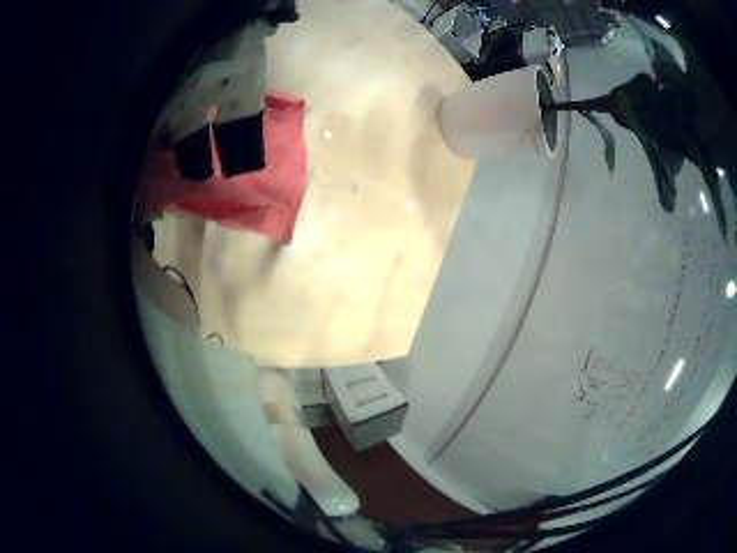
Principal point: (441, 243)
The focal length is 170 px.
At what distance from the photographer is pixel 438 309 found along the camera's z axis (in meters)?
0.944

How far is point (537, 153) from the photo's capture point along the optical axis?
26.7 centimetres

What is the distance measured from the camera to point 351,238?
26.7 centimetres

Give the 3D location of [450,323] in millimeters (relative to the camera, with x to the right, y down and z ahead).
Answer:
(44, 433, 880)

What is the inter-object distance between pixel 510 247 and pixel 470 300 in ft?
1.065

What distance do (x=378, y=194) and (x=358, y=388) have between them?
119.4cm

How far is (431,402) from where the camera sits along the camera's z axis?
82.5cm

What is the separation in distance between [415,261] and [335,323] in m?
0.208

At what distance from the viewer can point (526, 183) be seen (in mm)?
774

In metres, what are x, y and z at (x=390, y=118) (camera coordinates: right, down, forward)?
(-0.092, -0.221, 0.257)

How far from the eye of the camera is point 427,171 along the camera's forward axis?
0.342 metres

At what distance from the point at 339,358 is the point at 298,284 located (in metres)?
0.191

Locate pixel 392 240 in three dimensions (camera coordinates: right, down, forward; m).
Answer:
(-0.095, -0.005, 0.326)

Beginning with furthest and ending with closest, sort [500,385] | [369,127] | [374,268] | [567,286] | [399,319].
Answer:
[500,385], [567,286], [399,319], [374,268], [369,127]

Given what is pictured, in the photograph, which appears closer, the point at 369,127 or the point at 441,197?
the point at 369,127

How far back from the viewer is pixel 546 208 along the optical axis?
2.282 ft

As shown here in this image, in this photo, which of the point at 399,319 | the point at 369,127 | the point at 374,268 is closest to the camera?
the point at 369,127

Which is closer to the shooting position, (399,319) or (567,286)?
(399,319)

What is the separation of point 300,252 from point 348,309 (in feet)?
0.458

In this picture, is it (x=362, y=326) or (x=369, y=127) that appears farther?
(x=362, y=326)

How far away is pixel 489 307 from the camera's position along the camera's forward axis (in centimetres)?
77.0

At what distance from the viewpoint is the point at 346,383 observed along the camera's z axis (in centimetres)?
80.2

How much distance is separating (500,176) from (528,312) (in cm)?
68.7
